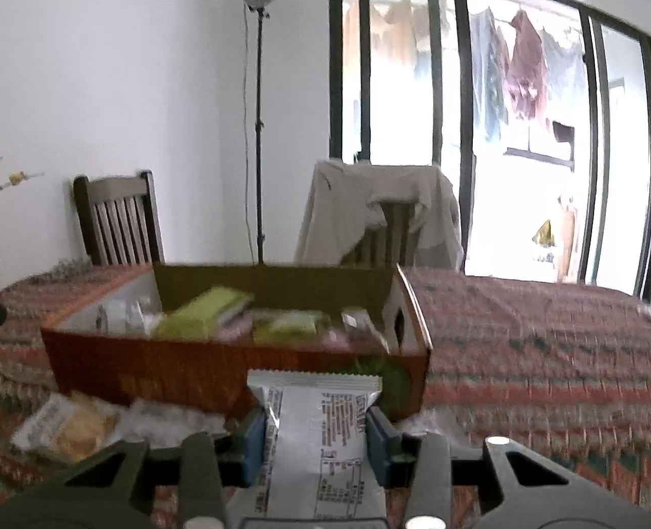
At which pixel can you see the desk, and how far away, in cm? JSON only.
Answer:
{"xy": [544, 346], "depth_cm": 40.1}

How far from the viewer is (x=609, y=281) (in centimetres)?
211.7

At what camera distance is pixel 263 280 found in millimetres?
474

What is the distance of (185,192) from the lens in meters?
1.597

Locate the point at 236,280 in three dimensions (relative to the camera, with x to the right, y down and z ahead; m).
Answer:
(-0.113, 0.019, 0.477)

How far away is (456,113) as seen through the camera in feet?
6.499

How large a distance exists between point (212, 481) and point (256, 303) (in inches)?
16.64

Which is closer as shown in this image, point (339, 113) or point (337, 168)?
point (337, 168)

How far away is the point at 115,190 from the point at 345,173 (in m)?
0.744

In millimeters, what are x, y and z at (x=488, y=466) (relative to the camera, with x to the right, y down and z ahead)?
(39, 45, 72)

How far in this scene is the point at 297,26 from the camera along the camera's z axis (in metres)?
1.831

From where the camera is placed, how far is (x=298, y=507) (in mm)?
92

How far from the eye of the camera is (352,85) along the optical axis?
1.994 metres

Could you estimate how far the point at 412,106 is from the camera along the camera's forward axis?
2041 millimetres

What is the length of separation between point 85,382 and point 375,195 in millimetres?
1095

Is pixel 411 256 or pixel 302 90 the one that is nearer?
pixel 411 256

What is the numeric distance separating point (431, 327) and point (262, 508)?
39.8 centimetres
